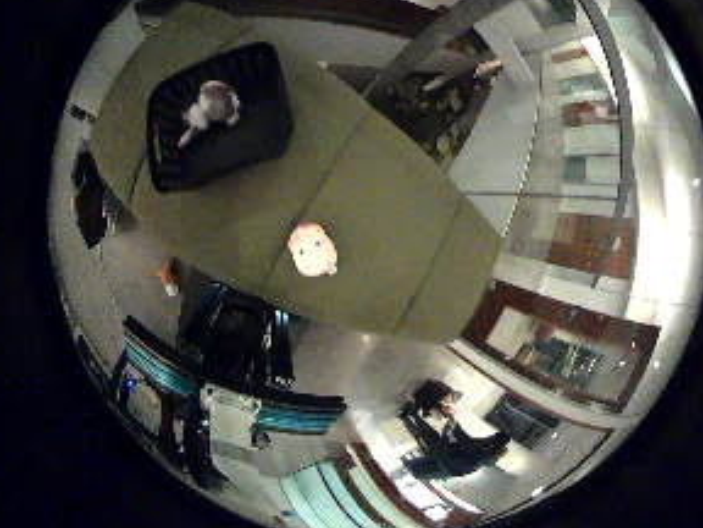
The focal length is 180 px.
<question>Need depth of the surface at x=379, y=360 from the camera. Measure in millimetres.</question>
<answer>About 1509 mm from the camera.</answer>
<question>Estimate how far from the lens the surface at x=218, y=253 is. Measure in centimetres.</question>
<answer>The depth is 48.6 cm.</answer>
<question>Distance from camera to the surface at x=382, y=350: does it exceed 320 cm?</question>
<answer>No.</answer>
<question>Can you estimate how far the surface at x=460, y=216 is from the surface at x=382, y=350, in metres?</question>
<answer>Just about 1.227 m.</answer>
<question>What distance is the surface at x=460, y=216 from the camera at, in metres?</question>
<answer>About 0.732 m from the camera.</answer>
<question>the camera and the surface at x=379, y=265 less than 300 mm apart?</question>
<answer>No.</answer>
